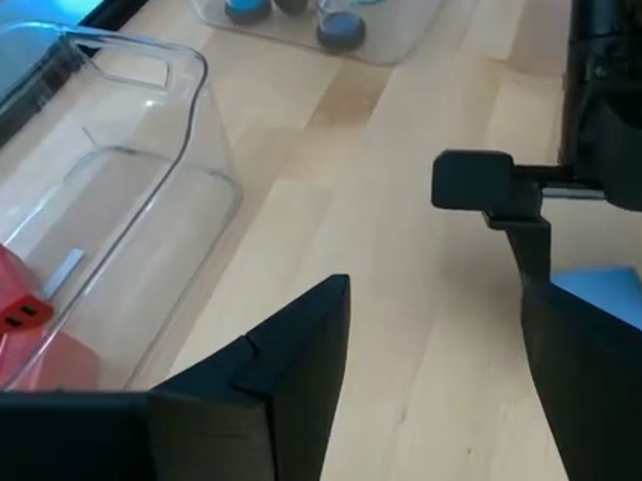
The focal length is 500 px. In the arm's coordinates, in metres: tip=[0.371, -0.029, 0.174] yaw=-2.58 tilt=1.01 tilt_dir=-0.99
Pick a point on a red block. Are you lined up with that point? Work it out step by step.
Red block: at (63, 368)
Going straight down, the gripper lands at: (419, 466)
Gap right in the picture ≈ -0.189 m
Gap up in the picture ≈ 0.042 m
Picture right, in the arm's axes = (cos(yaw), sin(yaw)) = (cos(-2.58), sin(-2.58)) = (-0.846, -0.533)
Picture up, in the arm's axes = (-sin(yaw), cos(yaw)) = (0.533, -0.846)
Move = gap right × picture right + gap up × picture up = -0.189 × (-0.846, -0.533) + 0.042 × (0.533, -0.846) = (0.182, 0.065) m
Target = tip + move = (0.371, -0.029) + (0.182, 0.065) = (0.553, 0.036) m
Distance to move = √(0.182² + 0.065²) = 0.193 m
Lined up (within 0.02 m)? 0.193 ≥ 0.02, so no
